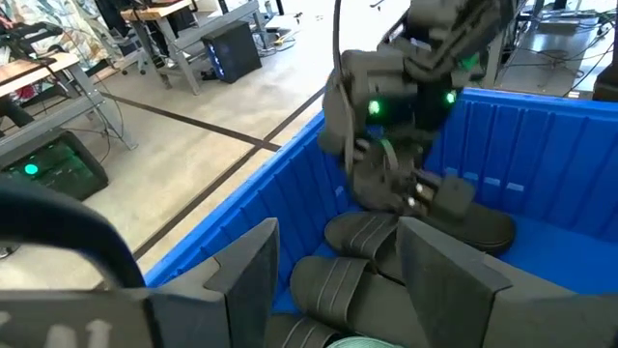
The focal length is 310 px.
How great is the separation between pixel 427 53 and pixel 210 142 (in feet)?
7.989

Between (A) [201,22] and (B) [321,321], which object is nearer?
(B) [321,321]

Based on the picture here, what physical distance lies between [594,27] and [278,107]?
7.556 feet

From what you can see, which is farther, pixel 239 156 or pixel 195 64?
pixel 195 64

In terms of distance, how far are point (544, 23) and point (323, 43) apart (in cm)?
210.8

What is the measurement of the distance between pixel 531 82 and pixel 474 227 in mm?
1828

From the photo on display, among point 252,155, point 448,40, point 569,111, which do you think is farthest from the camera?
point 252,155

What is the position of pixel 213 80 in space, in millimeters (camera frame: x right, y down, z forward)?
(-1090, -1081, 3494)

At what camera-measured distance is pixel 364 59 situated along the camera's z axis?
0.826 ft

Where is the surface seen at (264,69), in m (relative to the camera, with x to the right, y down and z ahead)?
(-0.517, -1.188, 3.431)

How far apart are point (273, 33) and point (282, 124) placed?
216.4 cm

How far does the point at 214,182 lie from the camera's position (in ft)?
6.933

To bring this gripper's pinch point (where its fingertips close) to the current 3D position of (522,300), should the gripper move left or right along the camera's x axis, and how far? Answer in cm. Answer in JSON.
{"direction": "right", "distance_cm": 2.6}

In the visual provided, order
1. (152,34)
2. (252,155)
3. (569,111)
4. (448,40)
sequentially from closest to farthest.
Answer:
(448,40) < (569,111) < (252,155) < (152,34)

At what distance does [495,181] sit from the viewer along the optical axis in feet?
1.575

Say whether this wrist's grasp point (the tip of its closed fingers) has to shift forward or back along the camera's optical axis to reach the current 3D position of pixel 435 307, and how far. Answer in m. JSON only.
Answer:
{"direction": "back", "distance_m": 0.030}

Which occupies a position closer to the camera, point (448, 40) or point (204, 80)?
point (448, 40)

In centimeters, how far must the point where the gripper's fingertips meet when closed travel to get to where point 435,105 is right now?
22.3

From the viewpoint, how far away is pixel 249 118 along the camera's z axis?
2.676 m

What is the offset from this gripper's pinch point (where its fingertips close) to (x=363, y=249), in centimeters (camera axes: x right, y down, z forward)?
(6.5, 8.4, 33.7)

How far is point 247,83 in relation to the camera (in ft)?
10.602

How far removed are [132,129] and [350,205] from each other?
3073 millimetres

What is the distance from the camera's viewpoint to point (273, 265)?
92mm

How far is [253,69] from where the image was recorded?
3.453m

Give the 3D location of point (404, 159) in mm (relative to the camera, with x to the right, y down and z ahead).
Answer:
(95, -19, 321)

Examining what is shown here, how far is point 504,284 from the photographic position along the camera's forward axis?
6.0 cm

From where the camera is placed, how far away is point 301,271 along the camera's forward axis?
1.528 feet
